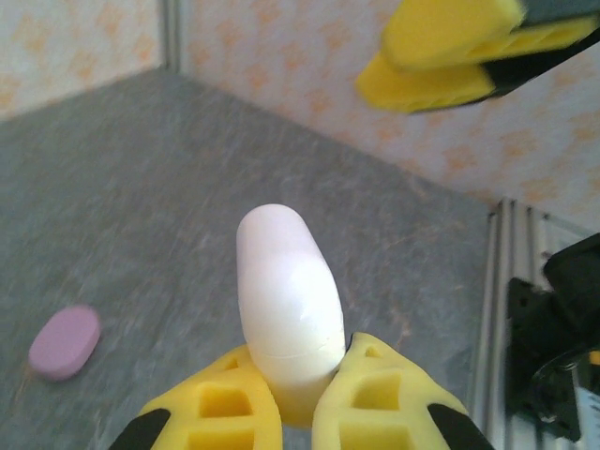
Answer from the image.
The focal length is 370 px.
- From where this photo was taken, how far away is the white charging case at <286, 300>, in mm? Roughly is fine. Reply in plain English.
- Looking through the camera, the white charging case at <286, 300> is about 71 millimeters away.
- What's the distance to the spot at <173, 381> from the camera position, in mm? Roughly is fine. Reply in plain English.
- The distance from the camera to the spot at <173, 381> is 321 millimeters.
- How far does the spot at <159, 422> lie from the point of view of this shot, in mm? Roughly is fine. Reply in plain English.
- The camera depth at the spot at <159, 422> is 60 millimeters.
- Give me the range from the camera to the spot at <557, 342>. Give it in mm. Roughly is fine. Reply in plain English.
- The distance from the camera to the spot at <557, 342> is 375 millimeters.
- Quick one: depth of the spot at <367, 281>, in mm? Roughly is fine. Reply in plain English.
- The z-distance from the camera to the spot at <367, 281> is 453 millimeters.
